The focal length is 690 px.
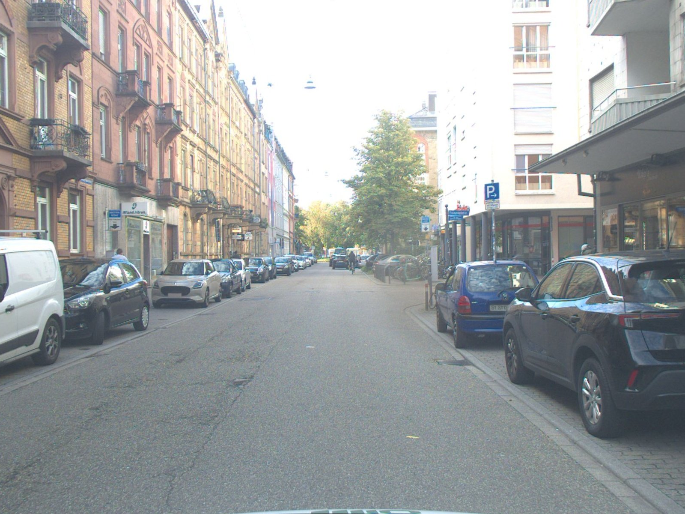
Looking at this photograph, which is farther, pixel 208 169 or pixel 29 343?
pixel 208 169

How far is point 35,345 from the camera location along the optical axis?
9.59 meters

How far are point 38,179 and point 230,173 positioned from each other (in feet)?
122

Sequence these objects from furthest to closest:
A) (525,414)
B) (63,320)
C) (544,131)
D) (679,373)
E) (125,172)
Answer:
(544,131), (125,172), (63,320), (525,414), (679,373)

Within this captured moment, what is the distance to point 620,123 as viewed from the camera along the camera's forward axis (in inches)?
519

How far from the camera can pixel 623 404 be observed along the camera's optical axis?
564 cm

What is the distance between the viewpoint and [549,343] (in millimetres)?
7242

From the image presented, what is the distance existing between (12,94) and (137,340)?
9867 millimetres

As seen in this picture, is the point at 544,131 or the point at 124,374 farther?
the point at 544,131

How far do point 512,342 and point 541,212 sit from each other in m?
28.2

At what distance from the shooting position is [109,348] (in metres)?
12.0

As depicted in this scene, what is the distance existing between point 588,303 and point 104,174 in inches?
929

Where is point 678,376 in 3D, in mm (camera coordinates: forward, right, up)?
(5403, 2596, -879)

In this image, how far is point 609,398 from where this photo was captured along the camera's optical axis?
224 inches

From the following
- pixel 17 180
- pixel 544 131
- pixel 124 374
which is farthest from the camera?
pixel 544 131

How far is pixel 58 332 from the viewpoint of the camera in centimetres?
1031

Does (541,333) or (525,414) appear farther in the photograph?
(541,333)

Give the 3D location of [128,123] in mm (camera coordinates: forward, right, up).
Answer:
(29409, -9156, 5452)

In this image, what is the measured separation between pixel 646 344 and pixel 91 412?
517cm

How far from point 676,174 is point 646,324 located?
11.2 metres

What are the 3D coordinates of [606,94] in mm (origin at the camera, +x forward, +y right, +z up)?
(18292, 6934, 4076)

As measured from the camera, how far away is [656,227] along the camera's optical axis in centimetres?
1911

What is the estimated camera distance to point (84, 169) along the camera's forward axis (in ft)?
71.9
